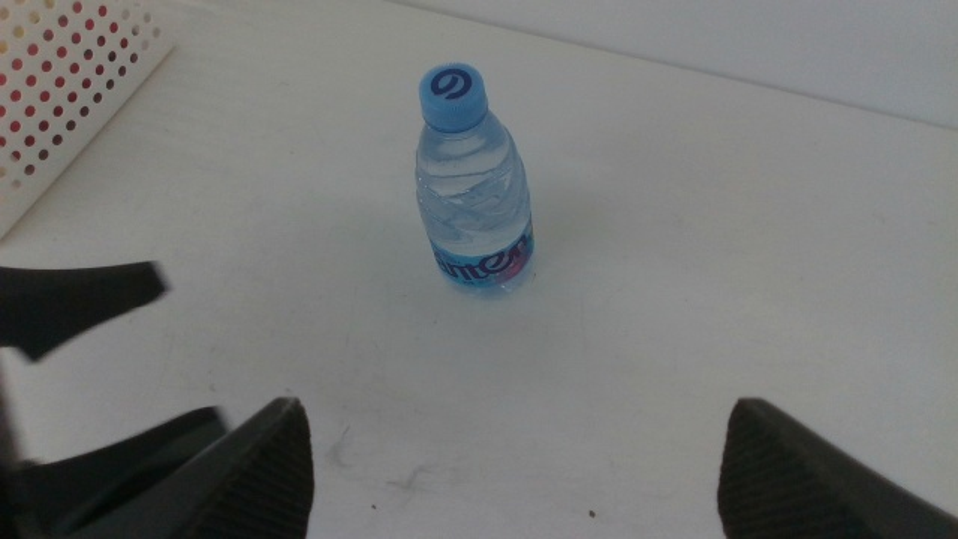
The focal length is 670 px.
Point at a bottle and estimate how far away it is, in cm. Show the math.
Pixel: (475, 186)
Edges: (417, 188), (521, 162)
Span in pixels = sqrt((521 - 417)^2 + (188 - 162)^2) = 107 px
Real span ≈ 5.9 cm
Depth = focal length * real span / span in pixels = 670 * 5.9 / 107 = 36.9 cm
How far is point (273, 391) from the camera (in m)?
0.422
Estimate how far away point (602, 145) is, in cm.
49.9
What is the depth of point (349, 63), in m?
0.568
